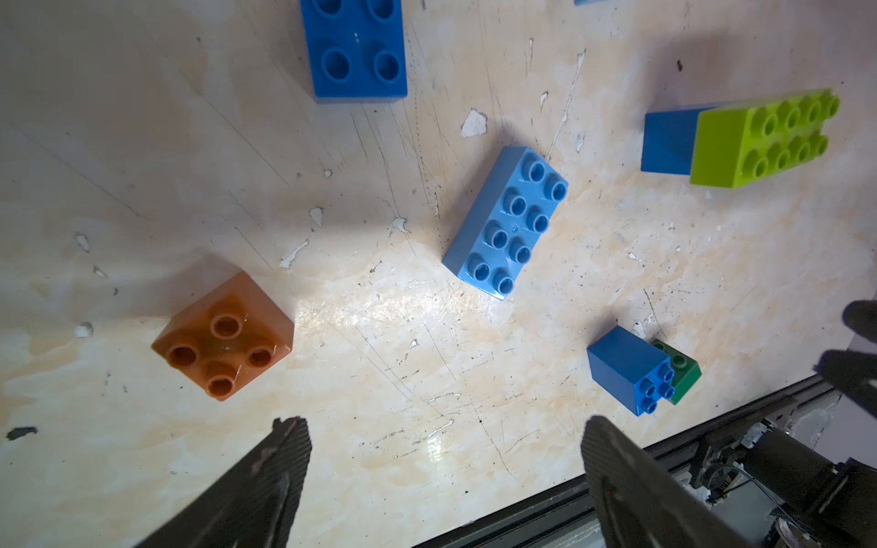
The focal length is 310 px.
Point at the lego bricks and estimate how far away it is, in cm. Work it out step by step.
Position in the image: (505, 223)
Edge pixels: (475, 202), (539, 238)
Size in the image = √((539 − 475)² + (238 − 202)²) = 73 px
Physical size ≈ 3.5 cm
Distance from the camera = focal length × physical size / size in the image = 310 × 3.5 / 73 = 14.9 cm
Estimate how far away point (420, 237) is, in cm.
14.7
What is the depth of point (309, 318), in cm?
13.9
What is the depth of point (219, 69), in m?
0.102
